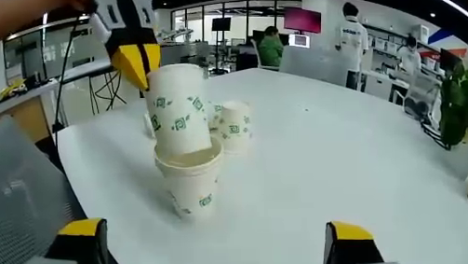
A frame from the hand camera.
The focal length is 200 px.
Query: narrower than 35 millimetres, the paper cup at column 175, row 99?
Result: nope
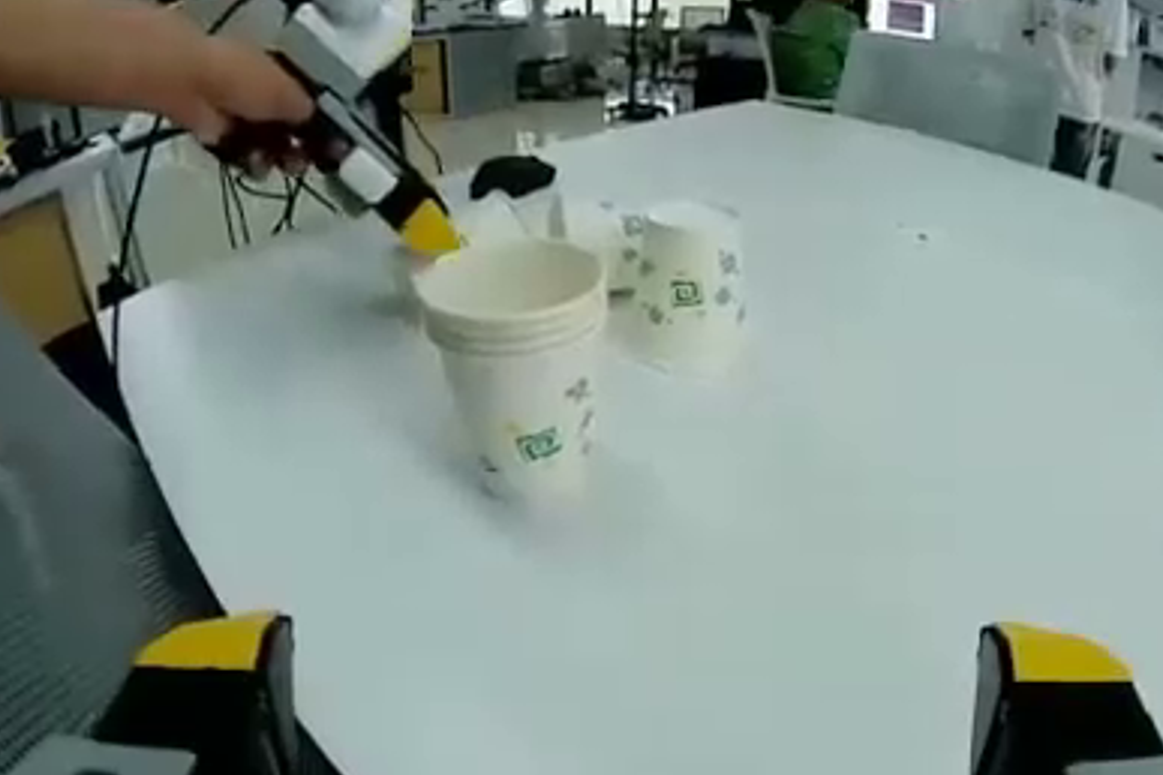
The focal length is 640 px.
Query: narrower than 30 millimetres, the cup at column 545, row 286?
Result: nope
